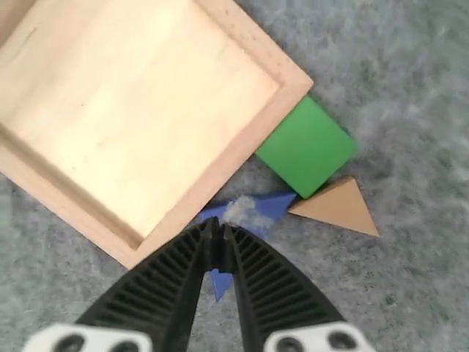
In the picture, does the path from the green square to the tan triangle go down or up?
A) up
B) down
B) down

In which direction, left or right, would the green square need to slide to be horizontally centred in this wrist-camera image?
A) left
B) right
A) left

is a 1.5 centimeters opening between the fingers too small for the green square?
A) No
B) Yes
B) Yes

